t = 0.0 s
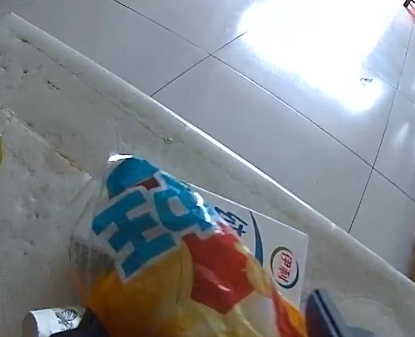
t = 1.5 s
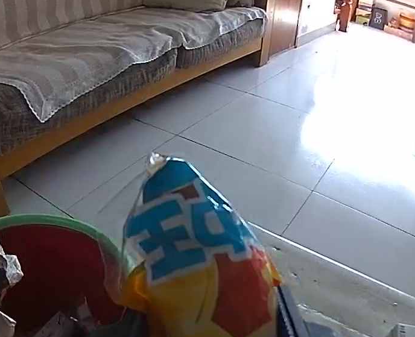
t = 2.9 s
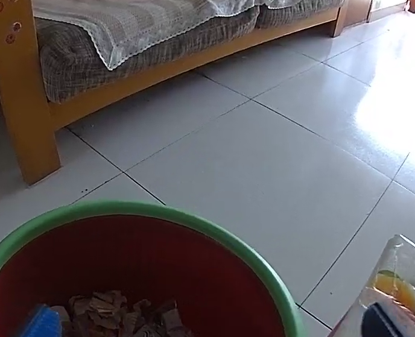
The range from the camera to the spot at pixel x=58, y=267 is 0.30m.
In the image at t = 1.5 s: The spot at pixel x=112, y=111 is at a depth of 1.32m.
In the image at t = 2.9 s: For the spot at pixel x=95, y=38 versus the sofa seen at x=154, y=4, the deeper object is the sofa seen at x=154, y=4.
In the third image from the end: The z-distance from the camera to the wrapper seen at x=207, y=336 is 0.08m.
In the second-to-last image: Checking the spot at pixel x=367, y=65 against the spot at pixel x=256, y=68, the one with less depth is the spot at pixel x=256, y=68.
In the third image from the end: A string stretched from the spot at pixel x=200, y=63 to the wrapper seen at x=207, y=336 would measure 1.03m.
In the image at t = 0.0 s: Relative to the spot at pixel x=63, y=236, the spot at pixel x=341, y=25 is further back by 1.42m.
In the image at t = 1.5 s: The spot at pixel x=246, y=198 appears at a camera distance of 1.20m.
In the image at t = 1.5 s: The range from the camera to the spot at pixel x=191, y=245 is 0.10m.
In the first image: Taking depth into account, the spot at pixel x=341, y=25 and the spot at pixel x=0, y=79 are 1.69m apart.
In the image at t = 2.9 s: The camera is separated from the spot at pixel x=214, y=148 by 1.12m.
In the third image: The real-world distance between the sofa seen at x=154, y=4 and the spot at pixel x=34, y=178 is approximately 0.59m.
